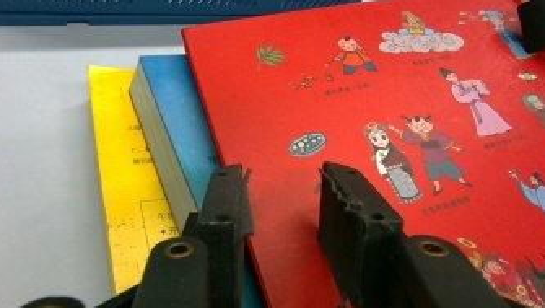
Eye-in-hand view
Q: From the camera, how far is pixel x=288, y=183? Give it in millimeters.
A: 105 mm.
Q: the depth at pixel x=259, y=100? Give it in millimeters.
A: 127 mm.
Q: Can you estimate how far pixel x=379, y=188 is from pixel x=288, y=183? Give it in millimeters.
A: 30 mm.
